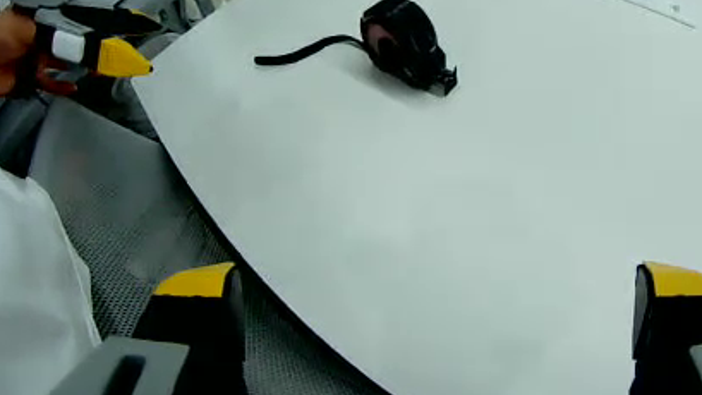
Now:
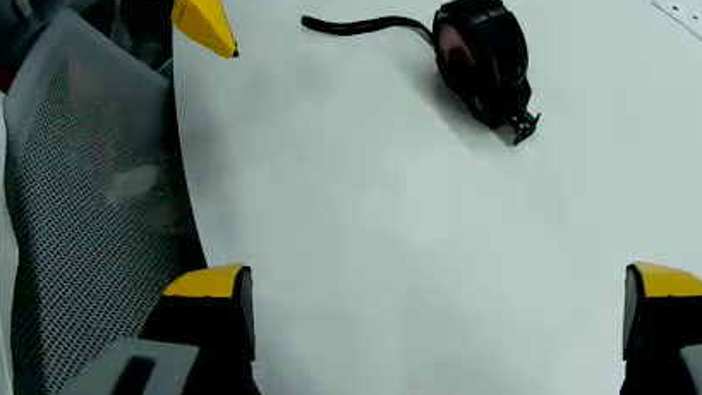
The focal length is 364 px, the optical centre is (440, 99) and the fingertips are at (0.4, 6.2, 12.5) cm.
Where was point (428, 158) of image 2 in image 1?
[382, 127]
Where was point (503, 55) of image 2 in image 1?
[417, 32]
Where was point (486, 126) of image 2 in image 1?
[420, 89]
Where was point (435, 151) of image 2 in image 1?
[385, 120]
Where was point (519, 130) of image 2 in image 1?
[445, 84]
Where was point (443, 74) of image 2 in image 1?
[378, 64]
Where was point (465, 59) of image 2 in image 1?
[391, 43]
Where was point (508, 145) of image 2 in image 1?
[441, 97]
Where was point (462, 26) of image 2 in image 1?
[383, 20]
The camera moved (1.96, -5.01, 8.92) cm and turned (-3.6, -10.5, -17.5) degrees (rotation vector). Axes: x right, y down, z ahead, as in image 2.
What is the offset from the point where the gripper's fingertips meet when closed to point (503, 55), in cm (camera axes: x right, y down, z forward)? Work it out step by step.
Match in image 1: (417, 32)
Lens distortion: small
Corrected for the turn = (417, 32) rotated by (3.6, 10.5, 17.5) degrees = (508, 14)
Shift in y = 14 - 55 = -41 px
Pixels from centre = 14 - 99 = -85 px
Depth = (focal length · move down - pixels from centre · move ahead) / shift = (364 · (-5.01) - (-85) · 8.92) / (-41) = (-1823.64 - (-758.2)) / (-41) = -1065.44 / (-41) = 26.0 cm
Right of the camera = (x - centre x) · depth / focal length = (503 - 440) · 26.0 / 364 = 4.5 cm
Down from the camera = (y - centre y) · depth / focal length = (55 - 99) · 26.0 / 364 = -3.1 cm
From the fingertips = (right, down, depth) - fingertips = (4.5, -3.1, 26.0) - (0.4, 6.2, 12.5) = (4.1, -9.3, 13.5) cm
Between the fingers? no
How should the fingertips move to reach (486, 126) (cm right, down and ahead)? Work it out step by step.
Match in image 1: (420, 89)
Lens distortion: small
Corrected for the turn = (420, 89) rotated by (3.6, 10.5, 17.5) degrees = (494, 71)
Shift in y = 71 - 126 = -55 px
Pixels from centre = 71 - 99 = -28 px
Depth = (focal length · move down - pixels from centre · move ahead) / shift = (364 · (-5.01) - (-28) · 8.92) / (-55) = (-1823.64 - (-249.76)) / (-55) = -1573.88 / (-55) = 28.6 cm
Right of the camera = (x - centre x) · depth / focal length = (486 - 440) · 28.6 / 364 = 3.6 cm
Down from the camera = (y - centre y) · depth / focal length = (126 - 99) · 28.6 / 364 = 2.1 cm
From the fingertips = (right, down, depth) - fingertips = (3.6, 2.1, 28.6) - (0.4, 6.2, 12.5) = (3.2, -4.1, 16.1) cm
Between the fingers? no
